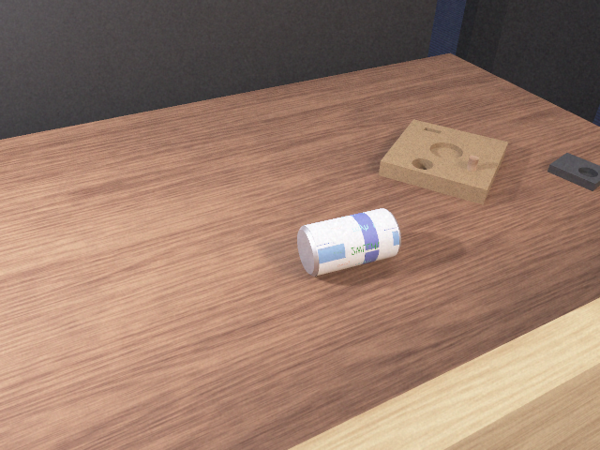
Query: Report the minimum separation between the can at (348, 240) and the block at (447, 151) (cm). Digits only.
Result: 16
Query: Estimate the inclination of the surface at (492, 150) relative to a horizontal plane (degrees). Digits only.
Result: 0
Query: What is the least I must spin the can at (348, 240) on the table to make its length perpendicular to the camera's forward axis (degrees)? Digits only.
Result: 21
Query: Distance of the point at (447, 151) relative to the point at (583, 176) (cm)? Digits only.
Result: 22
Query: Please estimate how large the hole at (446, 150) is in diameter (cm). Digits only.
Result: 5
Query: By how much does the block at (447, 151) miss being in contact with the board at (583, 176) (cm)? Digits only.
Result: 7
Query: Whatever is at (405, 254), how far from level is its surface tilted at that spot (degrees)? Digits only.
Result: 0
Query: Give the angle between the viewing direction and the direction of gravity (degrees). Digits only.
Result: 52
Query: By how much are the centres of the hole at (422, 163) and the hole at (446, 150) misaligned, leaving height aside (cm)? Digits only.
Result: 7
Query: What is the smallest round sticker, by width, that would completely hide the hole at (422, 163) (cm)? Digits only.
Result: 3
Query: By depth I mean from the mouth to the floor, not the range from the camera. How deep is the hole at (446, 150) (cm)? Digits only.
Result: 1
